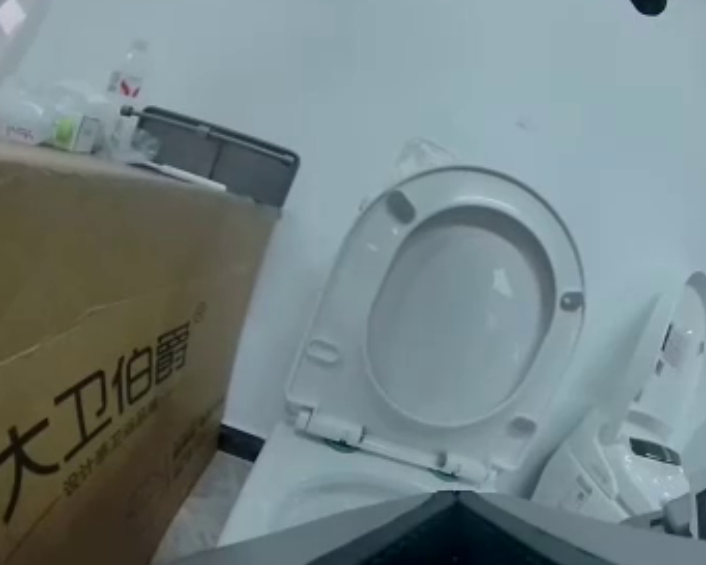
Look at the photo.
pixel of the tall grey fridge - can't see any tall grey fridge
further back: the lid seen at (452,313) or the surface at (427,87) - the surface at (427,87)
